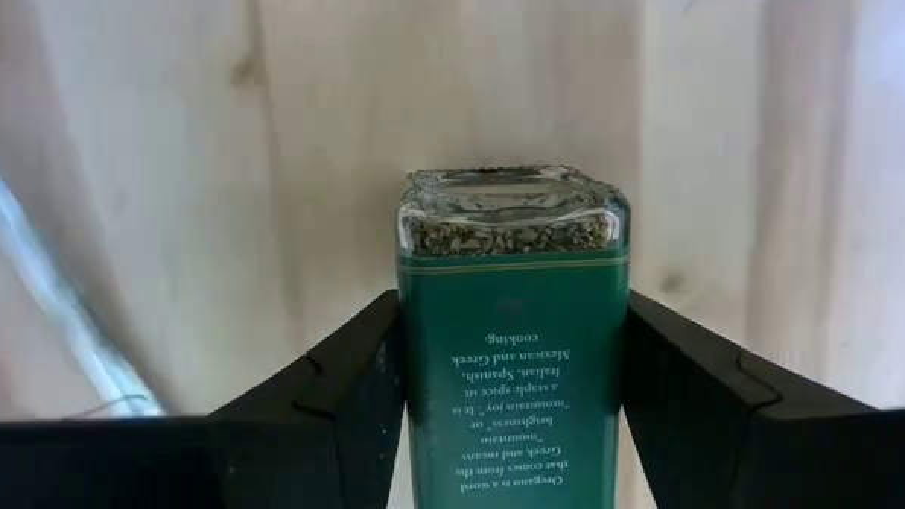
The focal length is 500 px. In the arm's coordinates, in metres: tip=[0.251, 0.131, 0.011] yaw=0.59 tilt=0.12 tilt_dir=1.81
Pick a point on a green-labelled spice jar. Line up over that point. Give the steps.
Green-labelled spice jar: at (511, 327)
Going straight down, the gripper lands at: (518, 315)
Error right in the image ≈ -0.004 m
Error up in the image ≈ 0.008 m (measured parallel to the ground, though from here the point appears below the landing spot)
Image right, in the arm's axes = (cos(yaw), sin(yaw)) = (cos(0.59), sin(0.59)) = (0.831, 0.556)
Image up, in the arm's axes = (-sin(yaw), cos(yaw)) = (-0.556, 0.831)
Move = error right · image right + error up · image up = -0.004 · (0.831, 0.556) + 0.008 · (-0.556, 0.831) = (-0.008, 0.004) m
Goal = tip + move = (0.251, 0.131) + (-0.008, 0.004) = (0.243, 0.135) m
Length of the move = √((-0.008)² + 0.004²) = 0.009 m
Lined up to begin with (within 0.02 m)? 0.009 < 0.02, so yes
